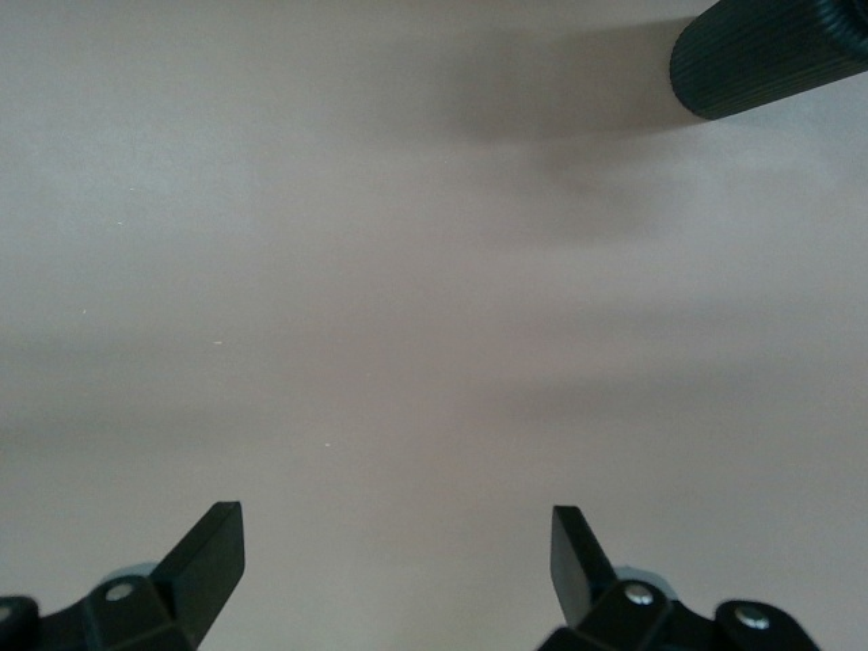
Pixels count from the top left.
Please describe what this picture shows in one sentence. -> The picture shows a plain, pale surface with the two black fingers of a gripper at the bottom and part of a dark, ribbed cylindrical object at the upper right.
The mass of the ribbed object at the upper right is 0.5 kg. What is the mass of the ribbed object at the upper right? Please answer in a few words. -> 0.5 kg
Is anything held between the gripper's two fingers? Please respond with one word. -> No
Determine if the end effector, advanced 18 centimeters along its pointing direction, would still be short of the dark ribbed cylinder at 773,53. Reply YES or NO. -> YES
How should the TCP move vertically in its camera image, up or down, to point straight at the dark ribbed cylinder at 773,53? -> Up, toward the dark ribbed cylinder at 773,53.
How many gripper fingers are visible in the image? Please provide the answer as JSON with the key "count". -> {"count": 2}
